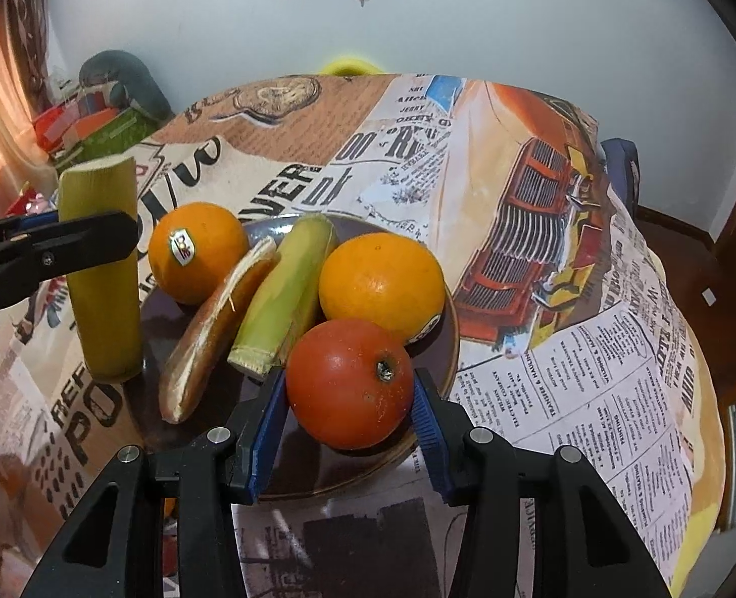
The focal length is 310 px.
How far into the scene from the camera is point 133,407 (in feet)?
0.391

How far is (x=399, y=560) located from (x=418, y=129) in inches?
14.02

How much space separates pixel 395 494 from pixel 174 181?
0.340m

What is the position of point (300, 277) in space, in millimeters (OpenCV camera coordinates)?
(-34, -11, 156)

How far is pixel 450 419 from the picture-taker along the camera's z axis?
8.5cm

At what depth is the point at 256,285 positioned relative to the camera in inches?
5.85

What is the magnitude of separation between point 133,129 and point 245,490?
162.8cm

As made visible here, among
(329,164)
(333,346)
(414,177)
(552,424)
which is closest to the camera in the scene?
(333,346)

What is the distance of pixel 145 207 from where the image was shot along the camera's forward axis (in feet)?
0.813

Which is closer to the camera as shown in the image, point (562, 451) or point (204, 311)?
point (562, 451)

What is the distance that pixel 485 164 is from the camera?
252 mm

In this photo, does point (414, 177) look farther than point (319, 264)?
Yes

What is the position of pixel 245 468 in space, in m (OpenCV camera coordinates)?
(-0.030, 0.043, 0.066)

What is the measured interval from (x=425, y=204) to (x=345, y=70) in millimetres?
1032

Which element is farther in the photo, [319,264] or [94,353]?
[319,264]

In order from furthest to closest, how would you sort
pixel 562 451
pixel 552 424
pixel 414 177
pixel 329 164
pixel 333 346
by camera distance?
1. pixel 329 164
2. pixel 414 177
3. pixel 552 424
4. pixel 333 346
5. pixel 562 451

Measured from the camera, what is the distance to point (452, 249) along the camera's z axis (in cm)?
20.9

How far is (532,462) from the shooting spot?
6.6 cm

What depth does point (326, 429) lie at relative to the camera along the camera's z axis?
9.6 centimetres

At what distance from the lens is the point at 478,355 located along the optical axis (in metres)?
0.159

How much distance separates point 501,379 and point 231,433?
0.130 m

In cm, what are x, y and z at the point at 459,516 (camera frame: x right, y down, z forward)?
(4.3, 9.6, 11.0)

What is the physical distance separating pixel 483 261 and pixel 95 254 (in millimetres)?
212
